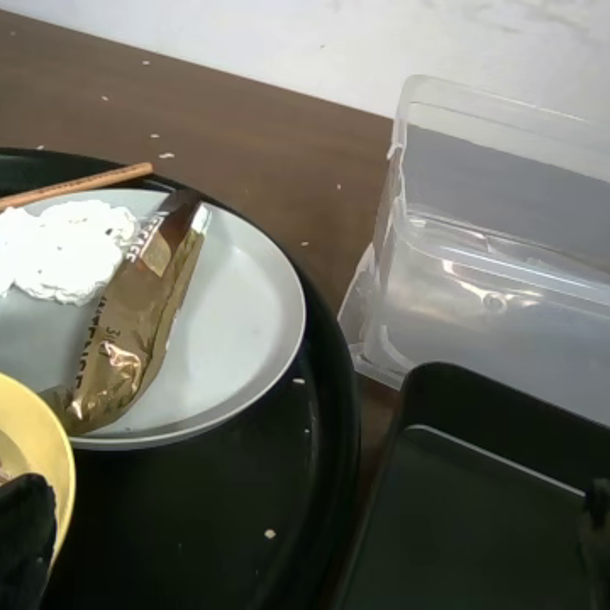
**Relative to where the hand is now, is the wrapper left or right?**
Left

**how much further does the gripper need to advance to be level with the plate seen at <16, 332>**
Around 17.3 cm

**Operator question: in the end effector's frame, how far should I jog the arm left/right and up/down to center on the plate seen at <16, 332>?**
Left 15.2 cm and down 5.7 cm

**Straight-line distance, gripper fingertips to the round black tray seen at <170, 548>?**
Around 15.2 cm

